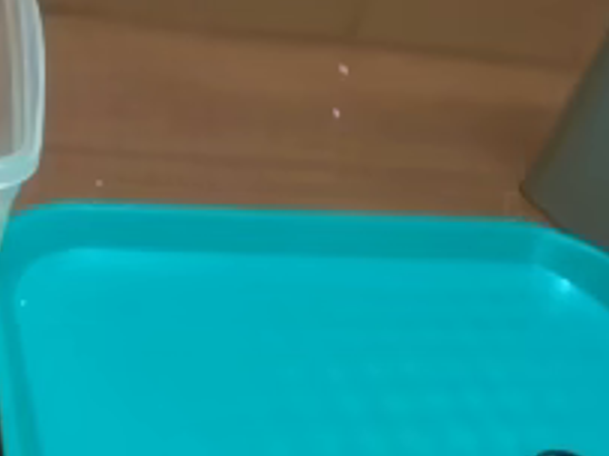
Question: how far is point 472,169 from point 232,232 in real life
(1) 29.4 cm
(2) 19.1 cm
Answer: (2)

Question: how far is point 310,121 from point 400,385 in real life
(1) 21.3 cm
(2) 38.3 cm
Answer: (1)

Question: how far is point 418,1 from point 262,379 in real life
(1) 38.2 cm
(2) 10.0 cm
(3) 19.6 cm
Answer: (1)

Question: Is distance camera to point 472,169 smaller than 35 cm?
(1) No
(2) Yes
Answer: (1)

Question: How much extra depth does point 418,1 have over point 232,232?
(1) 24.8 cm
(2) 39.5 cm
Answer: (1)

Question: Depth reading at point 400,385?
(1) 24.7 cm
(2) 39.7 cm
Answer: (2)

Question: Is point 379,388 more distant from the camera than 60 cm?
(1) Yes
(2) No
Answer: (2)

